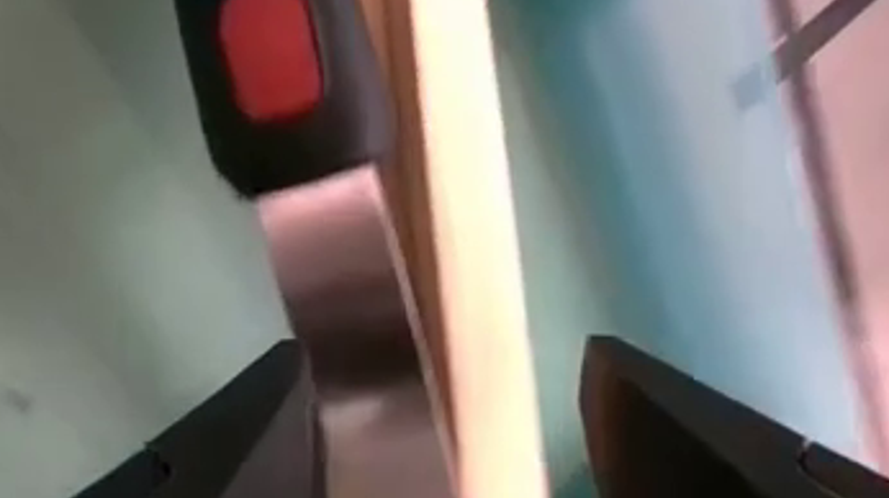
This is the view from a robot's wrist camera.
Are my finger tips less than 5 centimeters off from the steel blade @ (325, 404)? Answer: yes
